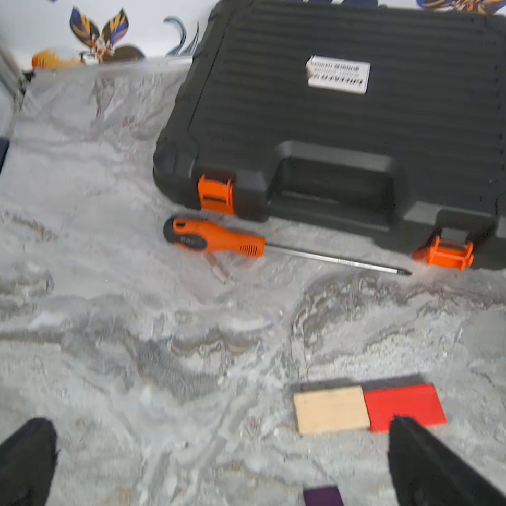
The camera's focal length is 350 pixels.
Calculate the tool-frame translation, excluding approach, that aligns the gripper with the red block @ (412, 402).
Move 160 mm right and 158 mm down.
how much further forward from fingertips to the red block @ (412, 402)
142 mm forward.
